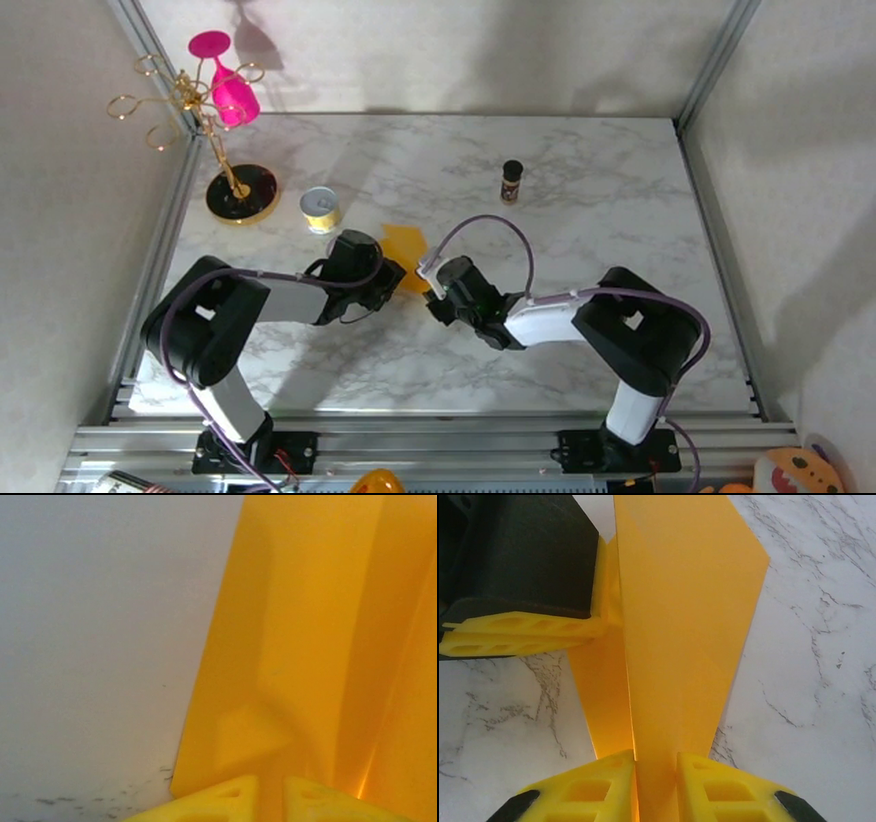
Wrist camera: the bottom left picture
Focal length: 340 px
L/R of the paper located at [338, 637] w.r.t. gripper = right
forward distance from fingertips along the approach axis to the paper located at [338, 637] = 0.023 m
